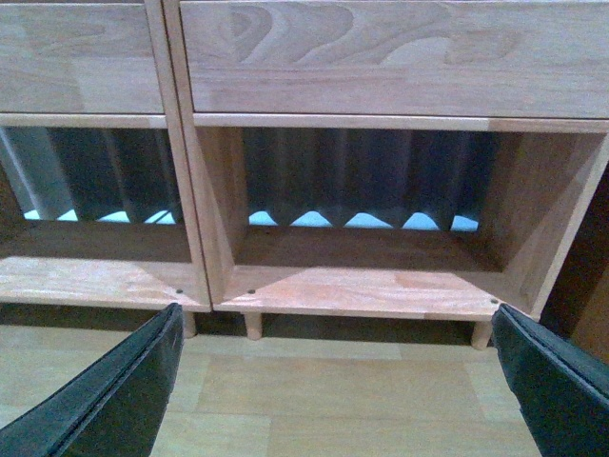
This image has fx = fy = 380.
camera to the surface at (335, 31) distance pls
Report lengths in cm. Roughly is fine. The surface at (335, 31) appears at a camera distance of 44 centimeters.
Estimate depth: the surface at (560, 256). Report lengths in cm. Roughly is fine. Along the camera's viewing axis, the surface at (560, 256) is 61 centimeters out.
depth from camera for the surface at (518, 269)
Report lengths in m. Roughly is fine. From the lens, the surface at (518, 269) is about 0.72 meters away.
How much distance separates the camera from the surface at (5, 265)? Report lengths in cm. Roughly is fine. The surface at (5, 265) has a depth from the camera of 83 centimeters.
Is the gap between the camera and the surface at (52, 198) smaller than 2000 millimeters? Yes.
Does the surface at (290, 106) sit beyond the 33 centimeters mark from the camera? Yes.
